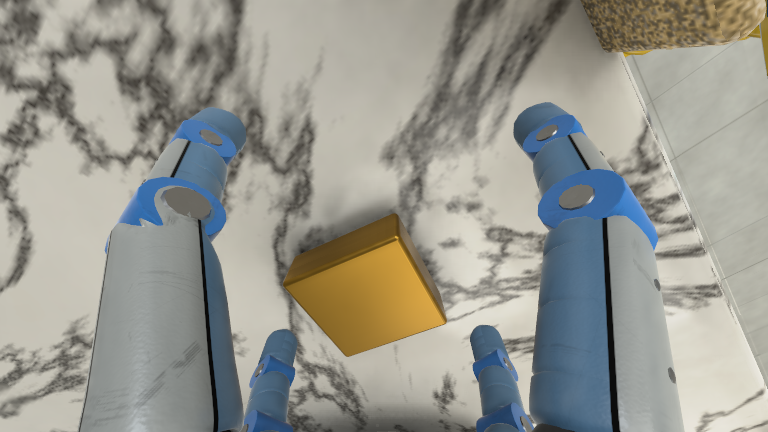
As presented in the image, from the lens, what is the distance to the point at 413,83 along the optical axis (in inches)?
6.92

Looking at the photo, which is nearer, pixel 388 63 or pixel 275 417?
pixel 275 417

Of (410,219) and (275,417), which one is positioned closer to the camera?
(275,417)

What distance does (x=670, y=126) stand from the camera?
1082 mm

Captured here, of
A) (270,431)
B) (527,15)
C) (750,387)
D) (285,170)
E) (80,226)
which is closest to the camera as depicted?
(270,431)

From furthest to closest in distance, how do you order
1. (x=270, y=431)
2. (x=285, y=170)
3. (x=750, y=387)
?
(x=750, y=387) → (x=285, y=170) → (x=270, y=431)

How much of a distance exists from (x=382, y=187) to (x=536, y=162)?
13.5cm

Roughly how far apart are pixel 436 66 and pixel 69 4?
0.699 feet

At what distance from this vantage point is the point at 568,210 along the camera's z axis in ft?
0.199

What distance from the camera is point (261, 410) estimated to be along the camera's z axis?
115mm

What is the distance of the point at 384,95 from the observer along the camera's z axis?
0.587ft

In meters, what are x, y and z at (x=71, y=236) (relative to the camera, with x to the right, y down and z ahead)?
(-0.260, 0.017, 0.227)

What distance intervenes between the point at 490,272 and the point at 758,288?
235.7 cm

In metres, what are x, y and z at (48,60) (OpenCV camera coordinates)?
(-0.205, -0.095, 0.167)

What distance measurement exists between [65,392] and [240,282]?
1.004 feet

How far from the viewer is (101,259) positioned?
238 millimetres

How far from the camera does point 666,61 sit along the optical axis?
38.34 inches

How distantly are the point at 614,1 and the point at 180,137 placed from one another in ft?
0.672

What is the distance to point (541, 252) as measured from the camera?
0.791ft

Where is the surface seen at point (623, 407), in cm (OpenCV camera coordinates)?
(3.1, 2.5, 3.6)

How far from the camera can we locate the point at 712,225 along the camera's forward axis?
130.5 cm

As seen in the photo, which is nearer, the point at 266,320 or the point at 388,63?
the point at 388,63

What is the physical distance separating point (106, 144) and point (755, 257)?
96.05 inches
